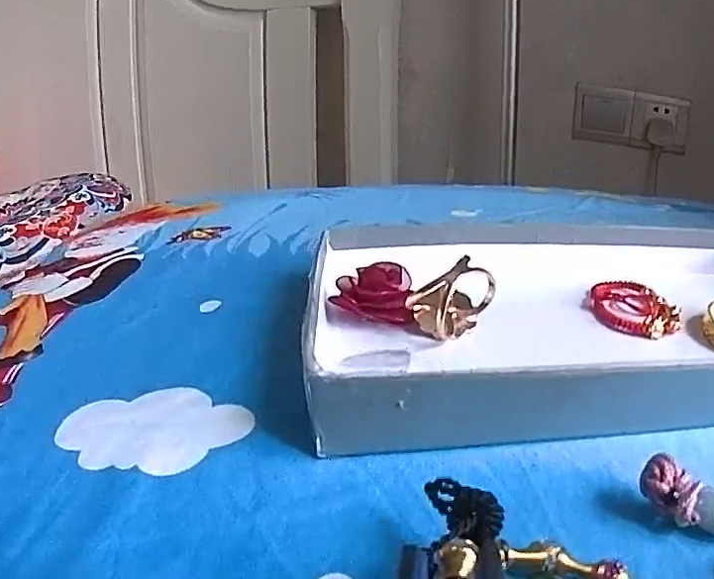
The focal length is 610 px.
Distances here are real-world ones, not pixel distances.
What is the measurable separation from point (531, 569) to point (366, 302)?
0.167m

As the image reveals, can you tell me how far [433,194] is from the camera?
54.4cm

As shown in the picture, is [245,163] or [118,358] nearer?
[118,358]

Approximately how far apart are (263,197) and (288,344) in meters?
0.272

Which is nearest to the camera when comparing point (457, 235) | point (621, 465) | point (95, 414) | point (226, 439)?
point (621, 465)

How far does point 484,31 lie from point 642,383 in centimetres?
77.7

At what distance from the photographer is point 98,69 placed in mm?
973

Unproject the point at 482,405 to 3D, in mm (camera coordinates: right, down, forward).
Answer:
(43, 39, 202)

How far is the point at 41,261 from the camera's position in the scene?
1.483 feet

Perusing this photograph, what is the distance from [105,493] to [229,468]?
4.8cm

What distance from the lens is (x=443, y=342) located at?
0.920 ft

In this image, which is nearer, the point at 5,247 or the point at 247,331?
the point at 247,331

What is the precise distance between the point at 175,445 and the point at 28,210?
0.613 meters

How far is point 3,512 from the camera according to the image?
0.191 meters

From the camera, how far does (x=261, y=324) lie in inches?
12.52

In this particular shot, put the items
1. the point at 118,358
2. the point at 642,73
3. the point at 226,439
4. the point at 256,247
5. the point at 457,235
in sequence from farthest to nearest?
the point at 642,73 > the point at 256,247 > the point at 457,235 > the point at 118,358 > the point at 226,439

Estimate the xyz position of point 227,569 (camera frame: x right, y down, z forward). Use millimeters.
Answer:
(-41, 80, 164)

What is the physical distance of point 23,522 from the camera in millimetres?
186

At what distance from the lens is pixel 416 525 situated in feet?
0.579

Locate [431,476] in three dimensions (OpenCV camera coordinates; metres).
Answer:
(0.024, 0.063, 0.197)

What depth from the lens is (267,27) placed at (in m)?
0.880

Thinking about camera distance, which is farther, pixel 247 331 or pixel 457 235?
pixel 457 235

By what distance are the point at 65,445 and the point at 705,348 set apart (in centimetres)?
29.8
